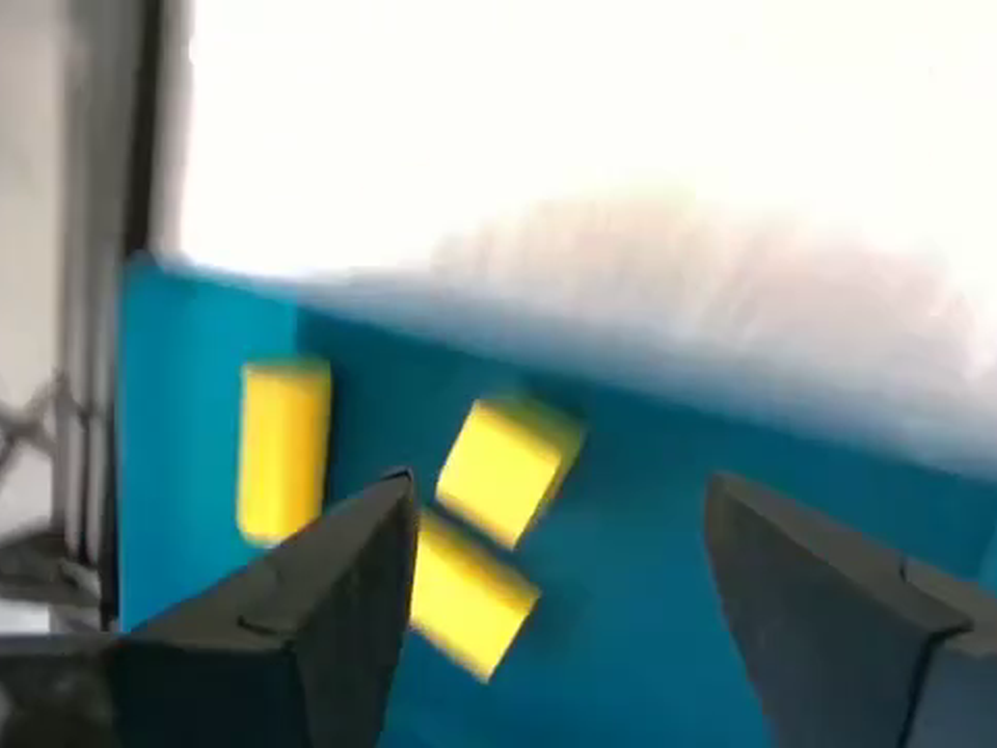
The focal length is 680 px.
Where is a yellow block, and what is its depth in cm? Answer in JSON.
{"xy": [285, 391], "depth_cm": 24.1}
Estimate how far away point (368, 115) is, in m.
0.24
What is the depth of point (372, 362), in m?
0.26
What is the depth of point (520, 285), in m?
0.23
